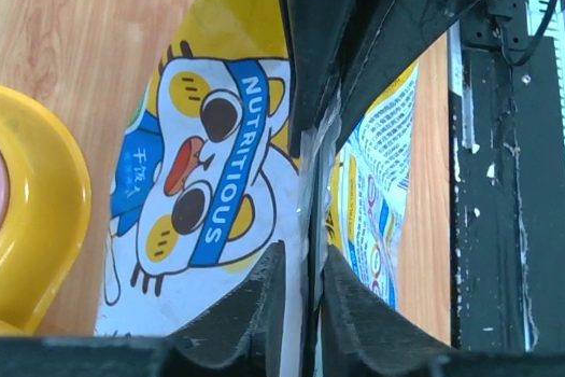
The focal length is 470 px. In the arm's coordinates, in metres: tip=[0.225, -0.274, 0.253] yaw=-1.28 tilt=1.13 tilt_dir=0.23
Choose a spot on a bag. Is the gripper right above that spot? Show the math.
Bag: at (209, 169)
Going straight down, the gripper lands at: (267, 287)
Gap right in the image ≈ -0.037 m
Gap up in the image ≈ 0.044 m
Image right, in the arm's axes = (cos(yaw), sin(yaw)) = (cos(-1.28), sin(-1.28)) = (0.287, -0.958)
Image up, in the arm's axes = (-sin(yaw), cos(yaw)) = (0.958, 0.287)
Move = gap right × image right + gap up × image up = -0.037 × (0.287, -0.958) + 0.044 × (0.958, 0.287) = (0.032, 0.048) m
Goal = tip + move = (0.225, -0.274) + (0.032, 0.048) = (0.257, -0.226) m
Distance to move = √(0.032² + 0.048²) = 0.058 m
Lined up (within 0.02 m)? 0.058 ≥ 0.02, so no
